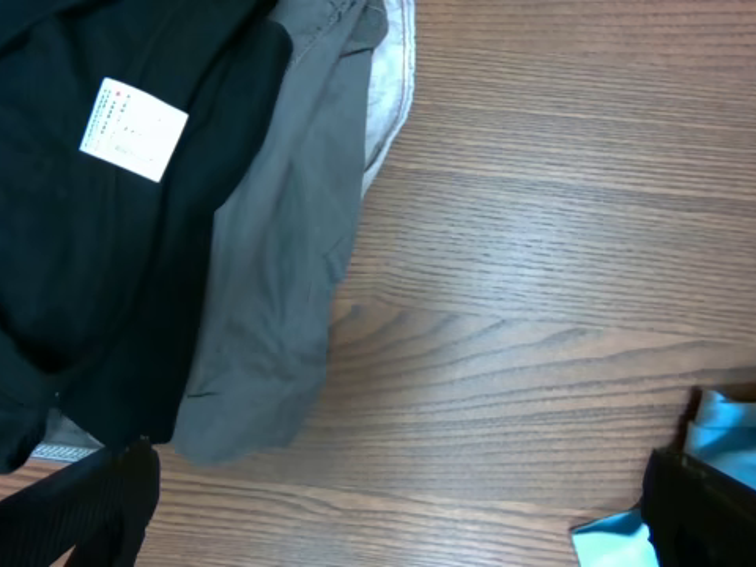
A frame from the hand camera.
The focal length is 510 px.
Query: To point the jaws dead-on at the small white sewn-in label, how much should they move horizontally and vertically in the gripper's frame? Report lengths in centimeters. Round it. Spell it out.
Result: Nine centimetres left, four centimetres up.
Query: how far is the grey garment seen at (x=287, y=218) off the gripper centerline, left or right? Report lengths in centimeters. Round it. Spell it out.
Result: Five centimetres left.
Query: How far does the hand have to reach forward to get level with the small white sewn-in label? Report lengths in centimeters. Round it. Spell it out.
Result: Eleven centimetres.
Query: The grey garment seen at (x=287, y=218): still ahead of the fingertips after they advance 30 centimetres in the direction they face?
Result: No.
